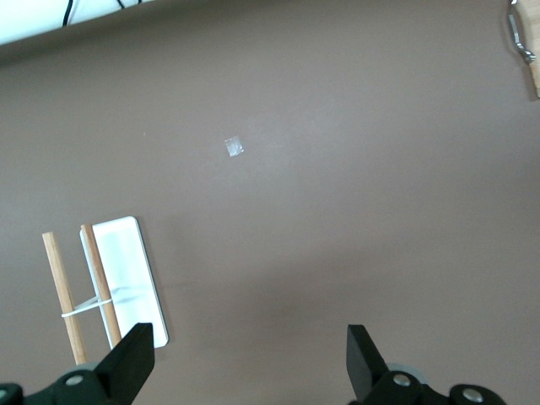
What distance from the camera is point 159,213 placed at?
22.81 inches

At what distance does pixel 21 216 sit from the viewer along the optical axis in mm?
593

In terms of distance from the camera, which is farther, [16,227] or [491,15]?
[16,227]

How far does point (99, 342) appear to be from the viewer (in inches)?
23.47

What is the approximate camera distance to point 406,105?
1.802ft

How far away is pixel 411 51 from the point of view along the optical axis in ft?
1.79

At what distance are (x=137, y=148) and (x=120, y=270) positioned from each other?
0.722ft

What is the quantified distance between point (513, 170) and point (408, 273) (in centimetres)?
24.6

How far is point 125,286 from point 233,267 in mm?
198

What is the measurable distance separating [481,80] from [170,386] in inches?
30.07

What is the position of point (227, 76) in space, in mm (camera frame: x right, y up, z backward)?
(-78, 224, -562)

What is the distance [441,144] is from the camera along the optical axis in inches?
21.61

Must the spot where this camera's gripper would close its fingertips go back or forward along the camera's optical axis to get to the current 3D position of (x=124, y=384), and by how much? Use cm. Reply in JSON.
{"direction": "back", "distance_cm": 4.4}

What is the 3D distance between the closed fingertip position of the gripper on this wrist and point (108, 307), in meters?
0.40

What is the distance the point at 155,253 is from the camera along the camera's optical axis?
1.913ft

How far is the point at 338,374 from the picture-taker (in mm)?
576

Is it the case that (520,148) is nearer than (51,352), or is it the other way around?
(520,148)

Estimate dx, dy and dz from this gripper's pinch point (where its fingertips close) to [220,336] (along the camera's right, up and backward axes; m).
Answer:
(-0.083, -0.171, -0.420)

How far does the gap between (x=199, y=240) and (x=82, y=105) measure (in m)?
0.32

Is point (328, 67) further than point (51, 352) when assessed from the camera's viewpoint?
No

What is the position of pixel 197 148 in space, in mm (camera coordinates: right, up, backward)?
(-130, 101, -571)

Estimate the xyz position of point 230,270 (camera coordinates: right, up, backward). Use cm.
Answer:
(-7.4, -11.3, -57.8)

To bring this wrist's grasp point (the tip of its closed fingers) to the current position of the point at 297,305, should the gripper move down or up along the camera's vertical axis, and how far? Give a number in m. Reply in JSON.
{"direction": "down", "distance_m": 0.113}

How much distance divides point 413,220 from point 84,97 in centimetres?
61.6

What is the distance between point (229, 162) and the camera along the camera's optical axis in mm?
569
